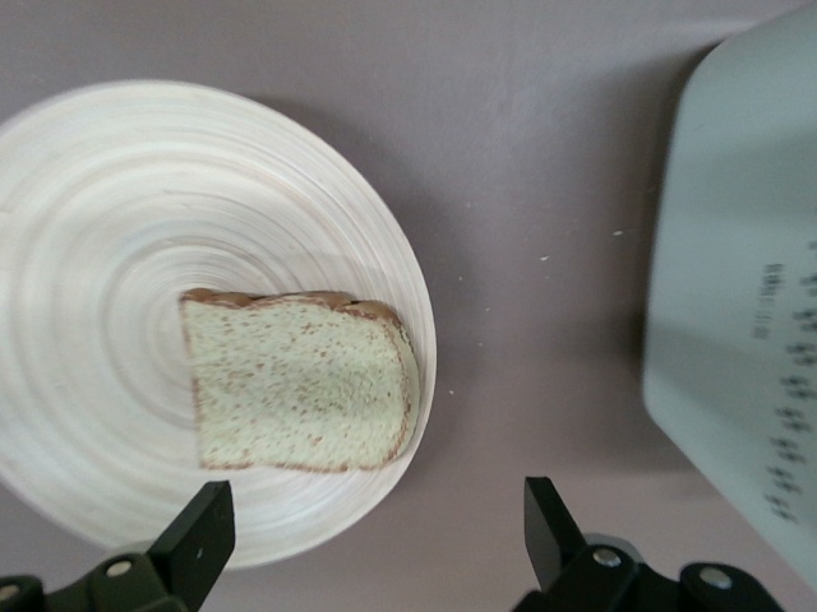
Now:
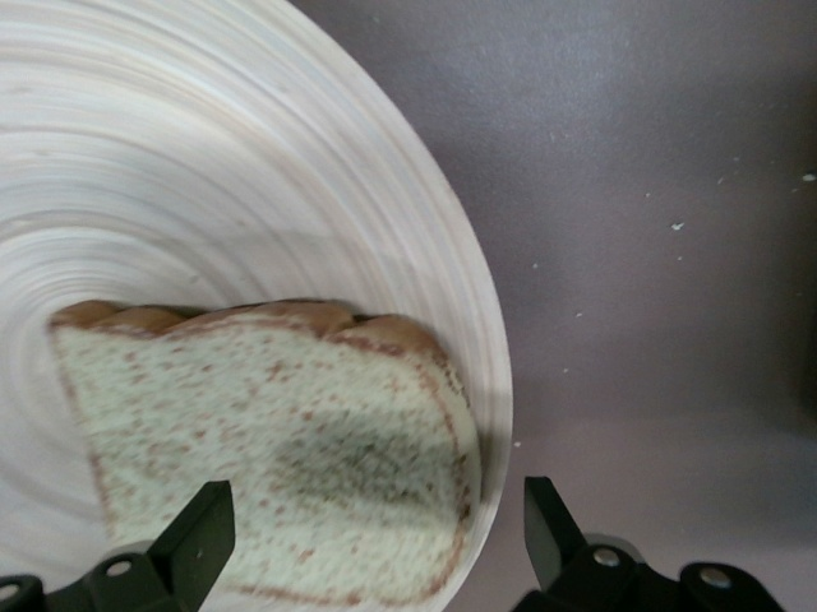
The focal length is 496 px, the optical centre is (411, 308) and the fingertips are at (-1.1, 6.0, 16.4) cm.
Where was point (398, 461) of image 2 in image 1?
[372, 380]
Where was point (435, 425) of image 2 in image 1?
[392, 358]
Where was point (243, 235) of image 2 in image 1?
[291, 253]
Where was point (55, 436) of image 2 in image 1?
[166, 371]
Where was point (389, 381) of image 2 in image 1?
[369, 334]
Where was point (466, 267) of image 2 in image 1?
[411, 274]
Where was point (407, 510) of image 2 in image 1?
[376, 409]
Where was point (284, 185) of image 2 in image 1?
[316, 227]
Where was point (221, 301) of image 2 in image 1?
[275, 291]
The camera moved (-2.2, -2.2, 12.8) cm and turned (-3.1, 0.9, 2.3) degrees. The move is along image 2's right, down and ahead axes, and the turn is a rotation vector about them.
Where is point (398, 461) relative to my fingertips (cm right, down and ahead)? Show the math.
In image 1: (372, 380)
Lens distortion: small
Corrected for the turn = (372, 380) rotated by (3.1, -0.9, -2.3) degrees = (367, 355)
Parallax in y = 355 − 461 = -106 px
Pixels from centre = 355 − 308 = 47 px
Depth = (focal length × move down − pixels from centre × move ahead) ÷ parallax = (496 × (-2.2) − 47 × 12.8) ÷ (-106) = (-1091.2 − 601.6) ÷ (-106) = -1692.8 ÷ (-106) = 16.0 cm
Right of the camera = (x − centre x) × depth ÷ focal length = (398 − 411) × 16.0 ÷ 496 = -0.4 cm
Down from the camera = (y − centre y) × depth ÷ focal length = (461 − 308) × 16.0 ÷ 496 = 4.9 cm
From the fingertips = (right, down, depth) − fingertips = (-0.4, 4.9, 16.0) − (-1.1, 6.0, 16.4) = (0.7, -1.1, -0.4) cm
Is that point where the fingertips would close? maybe
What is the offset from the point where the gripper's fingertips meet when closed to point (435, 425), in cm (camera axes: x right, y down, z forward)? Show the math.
In image 1: (392, 358)
Lens distortion: small
Corrected for the turn = (392, 358) rotated by (3.1, -0.9, -2.3) degrees = (386, 332)
Parallax in y = 332 − 425 = -93 px
Pixels from centre = 332 − 308 = 24 px
Depth = (focal length × move down − pixels from centre × move ahead) ÷ parallax = (496 × (-2.2) − 24 × 12.8) ÷ (-93) = (-1091.2 − 307.2) ÷ (-93) = -1398.4 ÷ (-93) = 15.0 cm
Right of the camera = (x − centre x) × depth ÷ focal length = (435 − 411) × 15.0 ÷ 496 = 0.7 cm
Down from the camera = (y − centre y) × depth ÷ focal length = (425 − 308) × 15.0 ÷ 496 = 3.5 cm
From the fingertips = (right, down, depth) − fingertips = (0.7, 3.5, 15.0) − (-1.1, 6.0, 16.4) = (1.8, -2.5, -1.4) cm
Is that point where the fingertips would close? no
